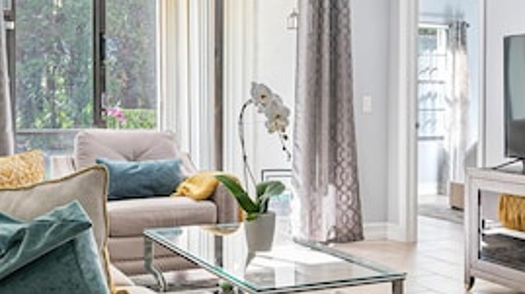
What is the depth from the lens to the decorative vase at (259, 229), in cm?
316.8
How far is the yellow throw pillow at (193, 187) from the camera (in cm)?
470.3
